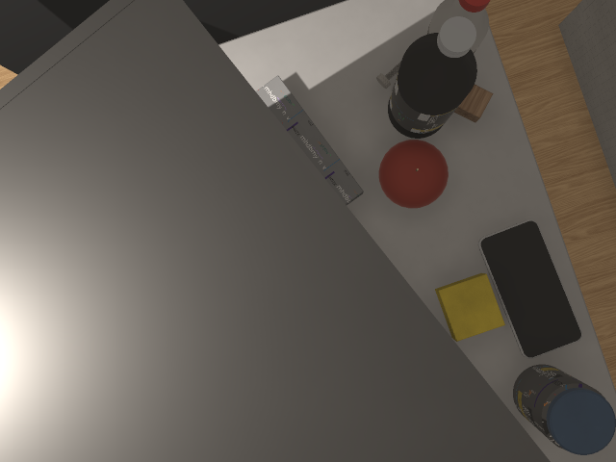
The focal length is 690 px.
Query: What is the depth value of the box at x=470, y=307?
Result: 831 millimetres.
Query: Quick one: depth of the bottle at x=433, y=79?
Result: 650 millimetres.
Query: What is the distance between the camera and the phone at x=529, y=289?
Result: 854 millimetres.
